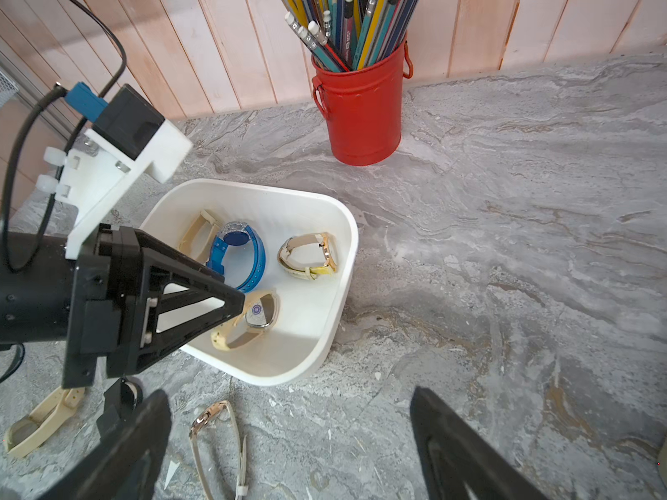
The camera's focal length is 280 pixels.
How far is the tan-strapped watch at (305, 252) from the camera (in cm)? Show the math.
Actual size ≈ 4.7 cm
Opposite edges: (302, 235), (310, 279)
Apparent size = sqrt((310 - 302)^2 + (279 - 235)^2) = 45 px
Distance = focal length * actual size / apparent size = 280 * 4.7 / 45 = 29.2 cm
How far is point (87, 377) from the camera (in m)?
0.145
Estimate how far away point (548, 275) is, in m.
0.239
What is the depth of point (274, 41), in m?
0.452
